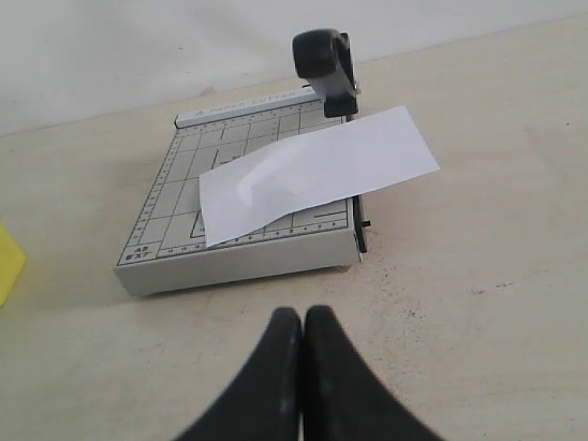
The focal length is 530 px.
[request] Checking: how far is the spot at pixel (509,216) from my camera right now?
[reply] 377 mm from the camera.
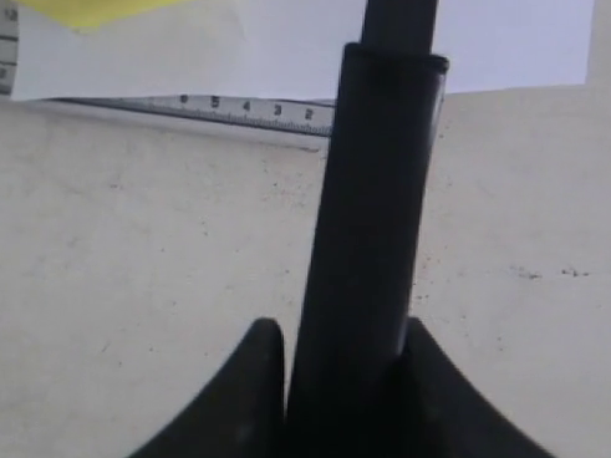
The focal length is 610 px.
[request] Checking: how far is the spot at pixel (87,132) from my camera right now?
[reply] 237 mm from the camera.
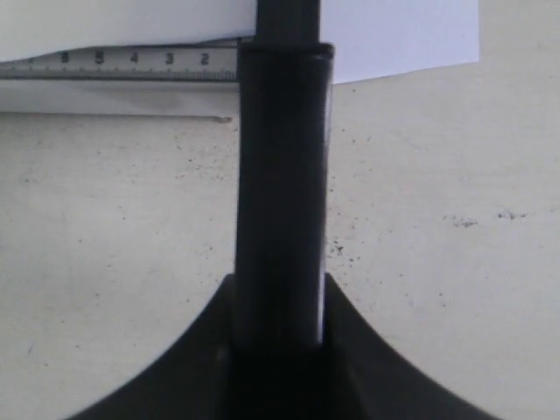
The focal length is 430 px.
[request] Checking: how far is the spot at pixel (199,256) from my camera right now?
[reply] 154 mm from the camera.
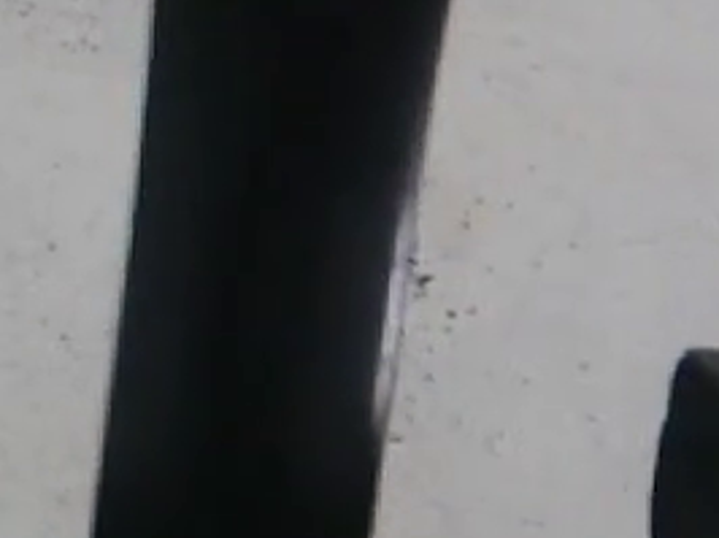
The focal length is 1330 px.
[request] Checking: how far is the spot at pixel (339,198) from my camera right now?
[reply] 90 mm from the camera.
